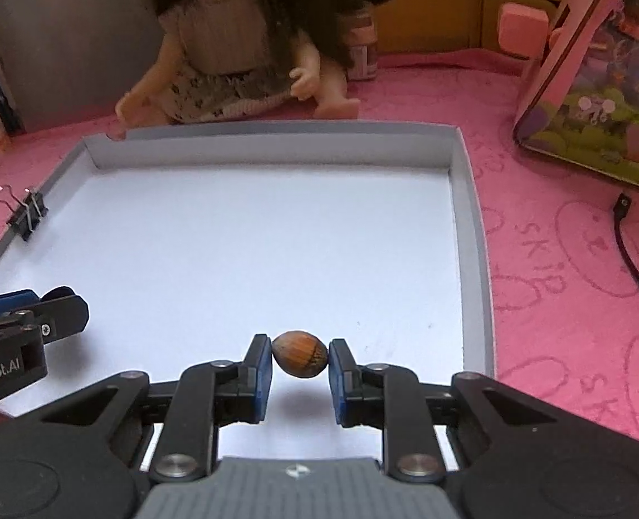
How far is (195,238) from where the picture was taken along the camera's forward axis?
0.26 metres

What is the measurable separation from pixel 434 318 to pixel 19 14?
1.730ft

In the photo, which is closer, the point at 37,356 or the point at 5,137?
the point at 37,356

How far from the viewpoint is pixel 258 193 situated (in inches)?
10.83

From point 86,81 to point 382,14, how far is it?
335 mm

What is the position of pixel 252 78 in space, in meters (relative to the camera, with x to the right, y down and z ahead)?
(-0.058, -0.159, 0.337)

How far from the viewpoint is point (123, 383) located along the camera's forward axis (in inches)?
3.25

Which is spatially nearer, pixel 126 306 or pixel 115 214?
pixel 126 306

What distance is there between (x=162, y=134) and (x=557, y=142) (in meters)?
0.30

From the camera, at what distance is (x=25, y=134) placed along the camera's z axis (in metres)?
0.41

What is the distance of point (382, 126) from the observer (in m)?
0.26

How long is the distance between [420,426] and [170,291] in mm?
191

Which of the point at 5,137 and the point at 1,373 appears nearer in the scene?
the point at 1,373

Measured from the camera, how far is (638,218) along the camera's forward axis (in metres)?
0.23

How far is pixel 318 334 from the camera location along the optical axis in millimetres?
204

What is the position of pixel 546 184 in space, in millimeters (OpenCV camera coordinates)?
(160, -52, 258)

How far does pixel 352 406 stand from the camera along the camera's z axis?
9.9 centimetres
